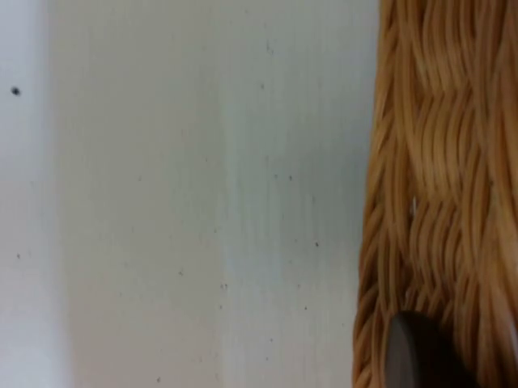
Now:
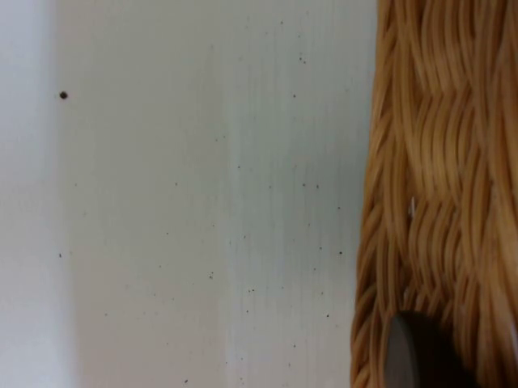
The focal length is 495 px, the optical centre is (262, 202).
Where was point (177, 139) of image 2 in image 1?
[139, 132]
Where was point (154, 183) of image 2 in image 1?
[117, 178]
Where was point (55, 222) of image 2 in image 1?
[11, 222]
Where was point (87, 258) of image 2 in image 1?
[47, 258]
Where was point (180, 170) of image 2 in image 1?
[143, 164]
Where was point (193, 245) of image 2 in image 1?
[160, 241]
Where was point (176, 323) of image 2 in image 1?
[146, 322]
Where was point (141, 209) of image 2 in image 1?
[103, 206]
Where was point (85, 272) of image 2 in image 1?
[46, 272]
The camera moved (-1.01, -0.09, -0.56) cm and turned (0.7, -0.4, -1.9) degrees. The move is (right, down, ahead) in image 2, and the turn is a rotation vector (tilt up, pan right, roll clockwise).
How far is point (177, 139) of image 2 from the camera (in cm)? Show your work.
In image 1: (139, 132)
Lens distortion: small
Without the rotation = (139, 132) rotated by (-0.7, 0.4, 1.9) degrees = (145, 134)
Disparity in x = 145 − 177 = -32 px
Pixels from centre = 145 − 262 = -117 px
Depth = (focal length × move right − pixels from centre × move ahead) ÷ disparity = (495 × (-1.01) − (-117) × (-0.56)) ÷ (-32) = (-499.95 − 65.52) ÷ (-32) = -565.47 ÷ (-32) = 17.7 cm
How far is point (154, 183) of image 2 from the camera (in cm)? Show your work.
In image 1: (117, 178)
Lens distortion: small
Without the rotation = (117, 178) rotated by (-0.7, 0.4, 1.9) degrees = (122, 179)
Disparity in x = 122 − 154 = -32 px
Pixels from centre = 122 − 262 = -140 px
Depth = (focal length × move right − pixels from centre × move ahead) ÷ disparity = (495 × (-1.01) − (-140) × (-0.56)) ÷ (-32) = (-499.95 − 78.4) ÷ (-32) = -578.35 ÷ (-32) = 18.1 cm
